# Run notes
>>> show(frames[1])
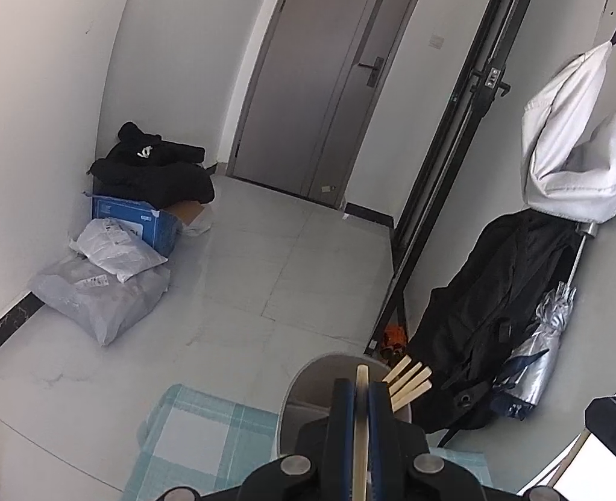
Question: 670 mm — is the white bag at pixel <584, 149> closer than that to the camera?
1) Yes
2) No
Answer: 1)

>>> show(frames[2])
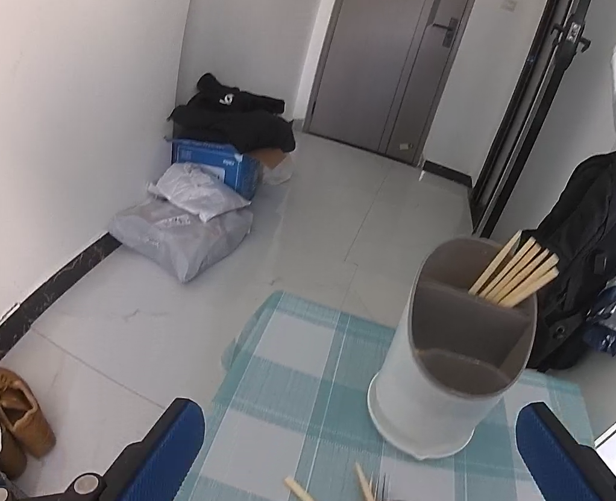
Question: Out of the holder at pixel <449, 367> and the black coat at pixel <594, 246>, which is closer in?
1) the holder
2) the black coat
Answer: 1)

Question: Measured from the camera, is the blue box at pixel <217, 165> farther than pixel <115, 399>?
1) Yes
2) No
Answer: 1)

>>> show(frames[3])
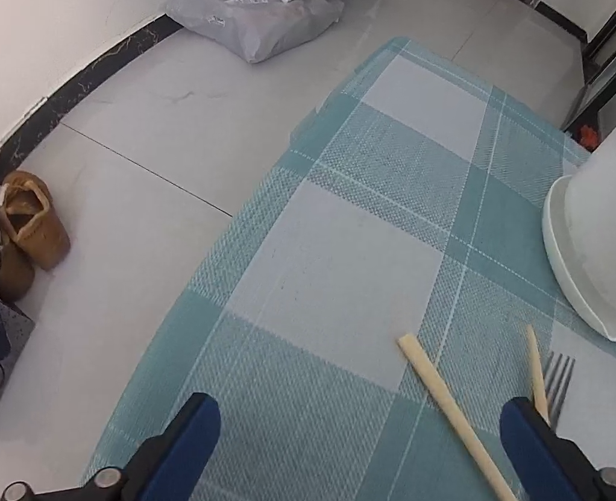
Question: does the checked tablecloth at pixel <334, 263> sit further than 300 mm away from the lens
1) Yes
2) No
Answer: 2)

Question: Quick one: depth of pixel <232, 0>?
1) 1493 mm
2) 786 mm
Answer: 2)

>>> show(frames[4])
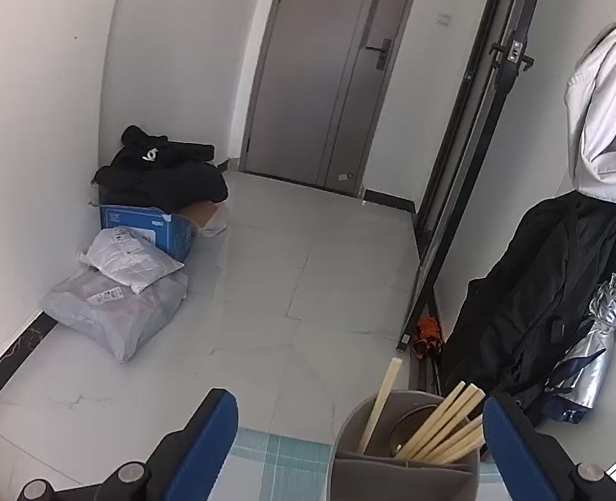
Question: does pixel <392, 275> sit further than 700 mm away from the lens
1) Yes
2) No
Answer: 1)

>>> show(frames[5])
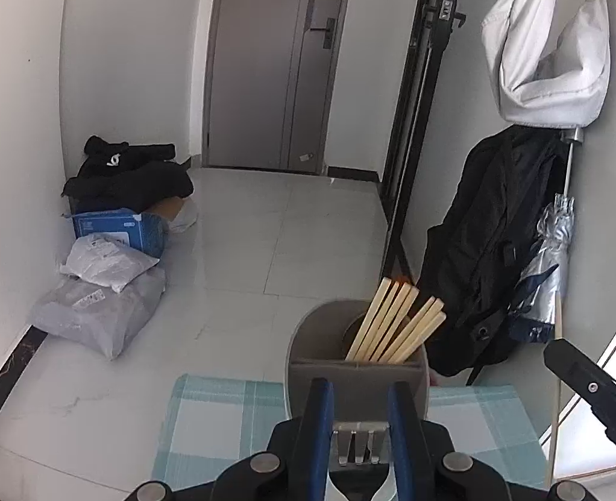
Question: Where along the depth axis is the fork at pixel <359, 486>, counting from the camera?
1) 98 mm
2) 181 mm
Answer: 1)

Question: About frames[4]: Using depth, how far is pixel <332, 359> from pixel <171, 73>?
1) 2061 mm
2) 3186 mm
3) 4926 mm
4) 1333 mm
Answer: 4)

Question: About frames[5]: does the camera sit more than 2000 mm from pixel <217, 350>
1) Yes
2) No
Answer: 2)

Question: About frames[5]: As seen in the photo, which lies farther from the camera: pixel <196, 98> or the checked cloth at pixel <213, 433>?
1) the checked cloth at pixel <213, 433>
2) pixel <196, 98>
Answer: 2)

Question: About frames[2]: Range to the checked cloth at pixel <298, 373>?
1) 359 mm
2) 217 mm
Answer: 1)

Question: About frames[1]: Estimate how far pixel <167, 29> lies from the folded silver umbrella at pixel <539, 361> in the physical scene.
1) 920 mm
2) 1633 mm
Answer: 2)

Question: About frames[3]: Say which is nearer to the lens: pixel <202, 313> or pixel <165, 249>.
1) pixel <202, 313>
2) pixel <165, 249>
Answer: 1)

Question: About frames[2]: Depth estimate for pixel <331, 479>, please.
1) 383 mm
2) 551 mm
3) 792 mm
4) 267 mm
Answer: 4)

